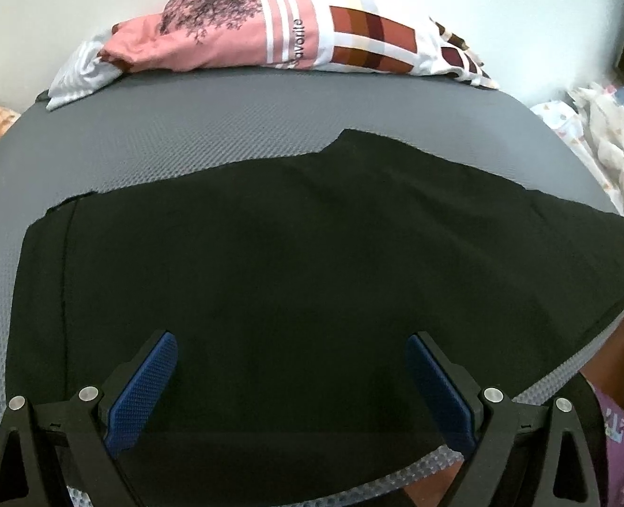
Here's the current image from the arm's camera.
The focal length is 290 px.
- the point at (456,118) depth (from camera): 362 millimeters
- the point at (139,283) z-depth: 138 millimeters
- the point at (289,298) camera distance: 148 millimeters
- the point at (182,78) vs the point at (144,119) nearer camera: the point at (144,119)
